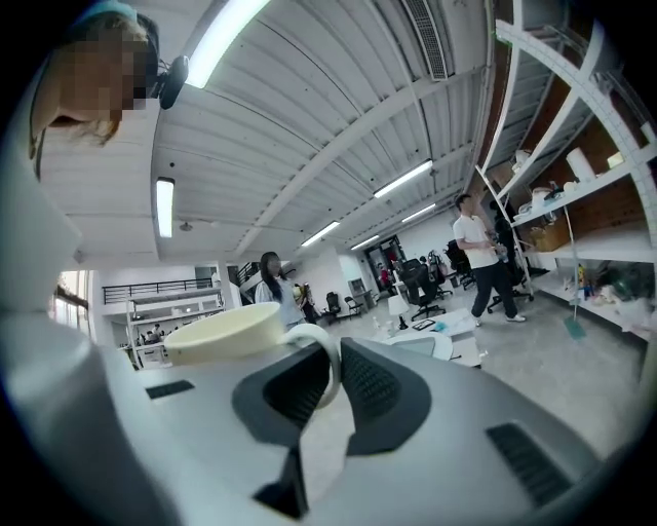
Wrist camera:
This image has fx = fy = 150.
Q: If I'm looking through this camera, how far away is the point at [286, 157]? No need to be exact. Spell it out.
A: One hundred ninety centimetres.
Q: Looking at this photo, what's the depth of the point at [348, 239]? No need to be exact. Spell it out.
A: Six hundred centimetres.
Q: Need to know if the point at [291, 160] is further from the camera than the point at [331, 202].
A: No.
